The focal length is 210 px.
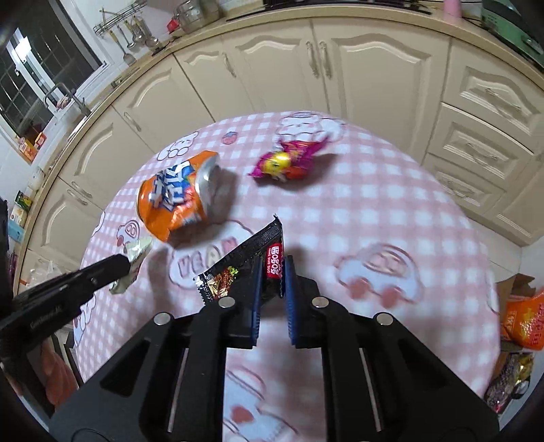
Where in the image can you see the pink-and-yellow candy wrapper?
[289,159]

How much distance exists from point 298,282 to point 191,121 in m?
1.291

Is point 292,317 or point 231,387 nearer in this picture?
point 292,317

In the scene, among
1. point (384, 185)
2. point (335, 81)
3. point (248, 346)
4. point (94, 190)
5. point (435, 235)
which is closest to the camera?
point (248, 346)

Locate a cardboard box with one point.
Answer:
(516, 285)

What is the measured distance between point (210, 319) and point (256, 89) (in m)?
0.959

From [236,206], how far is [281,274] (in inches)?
4.08

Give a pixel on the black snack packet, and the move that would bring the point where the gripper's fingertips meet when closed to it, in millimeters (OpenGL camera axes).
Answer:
(244,265), offset (-21, -2, -13)

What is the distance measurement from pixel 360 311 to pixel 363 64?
0.654 meters

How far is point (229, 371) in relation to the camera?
0.418 feet

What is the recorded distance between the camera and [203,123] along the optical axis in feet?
4.001

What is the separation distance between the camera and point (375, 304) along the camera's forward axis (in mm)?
125

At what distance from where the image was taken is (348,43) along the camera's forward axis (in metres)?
0.440

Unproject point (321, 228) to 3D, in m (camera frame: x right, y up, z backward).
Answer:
(0.038, -0.016, -0.165)

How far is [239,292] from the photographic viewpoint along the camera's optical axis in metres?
0.084

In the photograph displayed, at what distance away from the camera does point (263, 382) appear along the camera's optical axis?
4.63 inches

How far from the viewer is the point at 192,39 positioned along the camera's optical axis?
677 mm

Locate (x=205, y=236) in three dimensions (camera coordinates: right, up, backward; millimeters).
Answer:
(-66, -26, -196)

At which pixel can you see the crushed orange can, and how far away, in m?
(176, 197), 0.190 m

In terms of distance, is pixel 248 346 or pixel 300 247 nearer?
pixel 248 346

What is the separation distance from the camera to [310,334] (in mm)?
64
